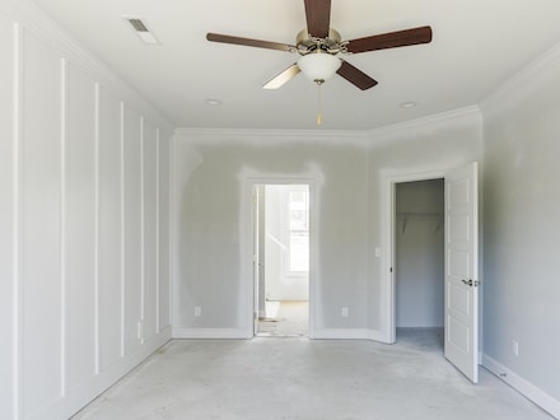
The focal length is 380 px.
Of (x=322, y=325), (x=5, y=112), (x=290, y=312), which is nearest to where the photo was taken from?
(x=5, y=112)

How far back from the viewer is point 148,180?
167 inches

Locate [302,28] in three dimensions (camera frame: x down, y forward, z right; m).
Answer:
(-1.16, 2.51, 0.16)

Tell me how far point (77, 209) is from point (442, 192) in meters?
4.47

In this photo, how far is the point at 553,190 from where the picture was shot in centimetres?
264

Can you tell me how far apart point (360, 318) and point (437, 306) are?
4.11ft

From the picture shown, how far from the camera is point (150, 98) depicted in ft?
13.0

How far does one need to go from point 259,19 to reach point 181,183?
9.61ft

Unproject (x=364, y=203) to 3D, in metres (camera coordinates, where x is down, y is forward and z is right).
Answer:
(-0.08, 4.83, 1.11)

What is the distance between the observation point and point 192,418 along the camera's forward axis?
2768 mm

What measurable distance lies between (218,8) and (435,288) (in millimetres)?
4446

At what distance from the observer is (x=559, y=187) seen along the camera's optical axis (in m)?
2.57

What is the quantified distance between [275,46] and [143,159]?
95.4 inches

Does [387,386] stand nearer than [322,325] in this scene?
Yes

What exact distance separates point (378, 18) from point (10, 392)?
3047mm

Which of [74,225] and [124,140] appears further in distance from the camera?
[124,140]

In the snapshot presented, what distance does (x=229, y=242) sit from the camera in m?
4.93

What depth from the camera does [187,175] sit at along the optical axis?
16.4 feet

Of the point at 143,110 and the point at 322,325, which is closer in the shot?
the point at 143,110

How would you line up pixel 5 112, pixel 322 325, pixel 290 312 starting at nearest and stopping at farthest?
1. pixel 5 112
2. pixel 322 325
3. pixel 290 312

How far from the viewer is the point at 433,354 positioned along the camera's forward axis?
4.00 metres

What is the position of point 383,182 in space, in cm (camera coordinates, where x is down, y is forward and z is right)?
(-33, 464, 130)

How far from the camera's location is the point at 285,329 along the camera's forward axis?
17.5 ft
